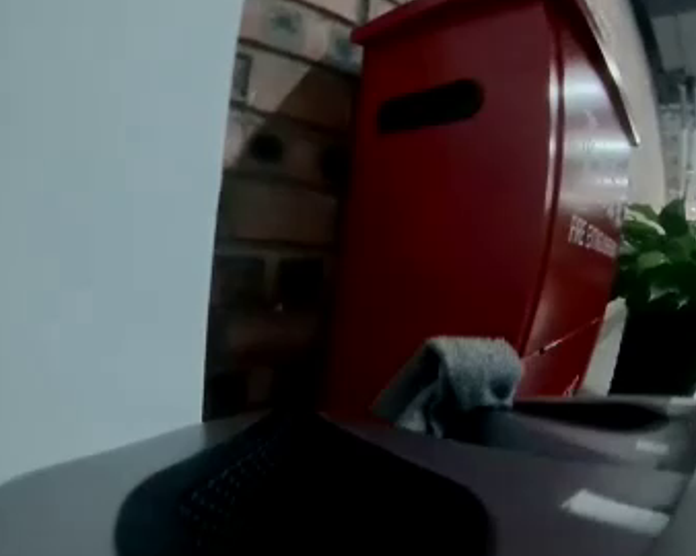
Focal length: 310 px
Prompt: Note to self: check how much farther the surface at [307, 239] is from the camera than the surface at [482, 349]. Tell me briefly.
Response: Roughly 0.157m.

Prompt: Note to self: check how much farther the surface at [311, 250] is from the camera than the surface at [462, 145]. Tell me briefly.
Response: Roughly 0.110m.

Prompt: Note to self: check how much farther the surface at [340, 87] is from the camera than the surface at [546, 375]. Tell me briefly.
Response: Roughly 0.047m.

